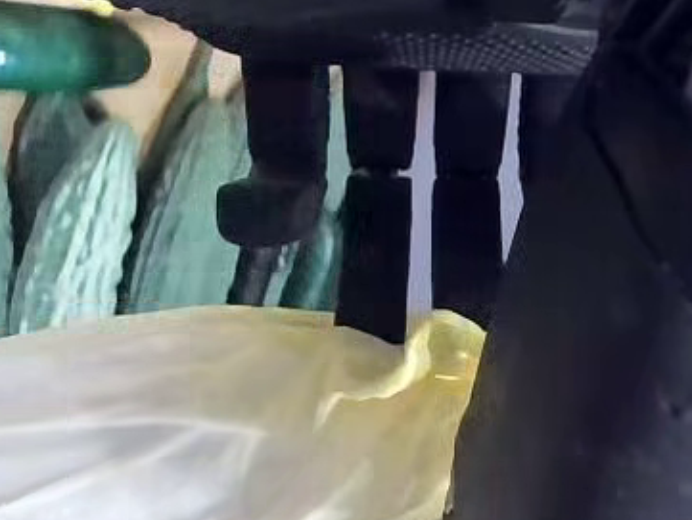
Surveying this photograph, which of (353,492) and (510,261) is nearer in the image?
(510,261)

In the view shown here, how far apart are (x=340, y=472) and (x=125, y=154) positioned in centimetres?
32.1

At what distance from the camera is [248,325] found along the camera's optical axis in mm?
132

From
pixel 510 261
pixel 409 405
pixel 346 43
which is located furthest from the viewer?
pixel 409 405

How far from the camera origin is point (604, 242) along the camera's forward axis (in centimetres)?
4.5

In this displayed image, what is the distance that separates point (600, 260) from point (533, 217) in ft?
0.04

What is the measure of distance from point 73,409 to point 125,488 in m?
0.02

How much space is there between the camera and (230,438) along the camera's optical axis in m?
0.10

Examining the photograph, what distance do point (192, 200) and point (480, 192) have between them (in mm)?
356

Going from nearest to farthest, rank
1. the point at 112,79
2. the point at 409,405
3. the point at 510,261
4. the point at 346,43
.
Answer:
the point at 510,261 < the point at 346,43 < the point at 409,405 < the point at 112,79

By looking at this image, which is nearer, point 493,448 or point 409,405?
point 493,448

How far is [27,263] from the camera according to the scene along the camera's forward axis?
1.223 ft

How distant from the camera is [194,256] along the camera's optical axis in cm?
47.0

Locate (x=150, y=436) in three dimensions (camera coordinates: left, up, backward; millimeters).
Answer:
(32, -29, -107)

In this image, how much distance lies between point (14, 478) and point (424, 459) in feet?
0.22

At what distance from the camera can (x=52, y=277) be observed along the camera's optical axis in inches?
14.54

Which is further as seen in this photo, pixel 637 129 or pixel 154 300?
pixel 154 300

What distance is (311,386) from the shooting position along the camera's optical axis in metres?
0.11

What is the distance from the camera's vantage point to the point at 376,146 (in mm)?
136

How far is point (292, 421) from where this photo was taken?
10.5 centimetres

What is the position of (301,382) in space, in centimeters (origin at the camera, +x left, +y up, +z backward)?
(0.8, -2.3, -11.1)

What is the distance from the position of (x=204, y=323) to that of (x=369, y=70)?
0.07m

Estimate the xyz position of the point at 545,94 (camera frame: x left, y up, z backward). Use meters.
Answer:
(-0.040, 0.034, -0.110)
